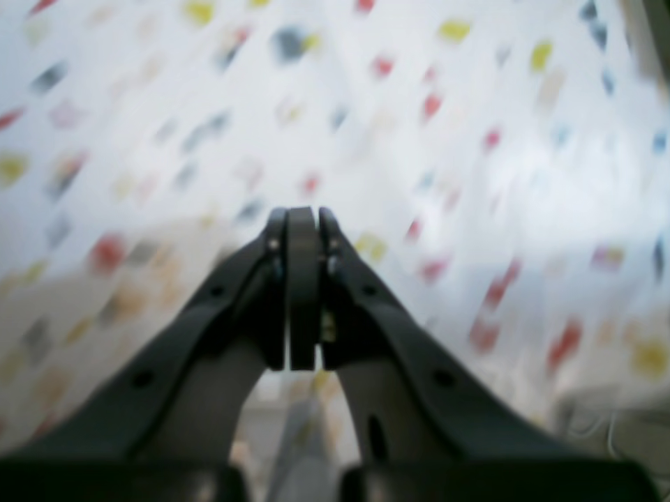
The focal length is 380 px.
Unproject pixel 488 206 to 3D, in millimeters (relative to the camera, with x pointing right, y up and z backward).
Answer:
(60, 18, -156)

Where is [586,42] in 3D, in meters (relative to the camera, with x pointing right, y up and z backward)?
(0.095, 0.079, -0.153)

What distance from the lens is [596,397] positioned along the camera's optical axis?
6.28 inches

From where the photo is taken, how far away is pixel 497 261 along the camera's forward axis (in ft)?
0.52

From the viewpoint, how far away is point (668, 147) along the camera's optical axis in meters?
0.16

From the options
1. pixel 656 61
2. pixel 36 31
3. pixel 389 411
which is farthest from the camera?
pixel 656 61

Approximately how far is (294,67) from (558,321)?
0.478 ft

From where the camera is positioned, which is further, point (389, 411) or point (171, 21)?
point (171, 21)

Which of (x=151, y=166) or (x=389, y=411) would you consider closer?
(x=389, y=411)

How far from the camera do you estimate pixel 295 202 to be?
150 mm

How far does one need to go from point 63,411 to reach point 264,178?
13.0cm

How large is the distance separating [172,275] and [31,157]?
0.237ft

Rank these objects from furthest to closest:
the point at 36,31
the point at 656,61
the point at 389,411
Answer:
the point at 656,61 → the point at 36,31 → the point at 389,411

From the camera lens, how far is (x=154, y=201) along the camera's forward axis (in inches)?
5.72

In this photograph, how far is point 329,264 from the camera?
98mm

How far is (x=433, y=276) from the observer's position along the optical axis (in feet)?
0.51

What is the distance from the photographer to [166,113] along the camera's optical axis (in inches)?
5.60

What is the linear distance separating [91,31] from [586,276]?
217 millimetres

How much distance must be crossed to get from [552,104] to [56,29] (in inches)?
7.60

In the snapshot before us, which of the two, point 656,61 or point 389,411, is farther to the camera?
point 656,61

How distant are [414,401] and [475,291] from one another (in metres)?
0.11

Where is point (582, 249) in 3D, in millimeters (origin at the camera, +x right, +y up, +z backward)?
(98, 0, -162)

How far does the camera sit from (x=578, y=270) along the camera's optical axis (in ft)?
0.53
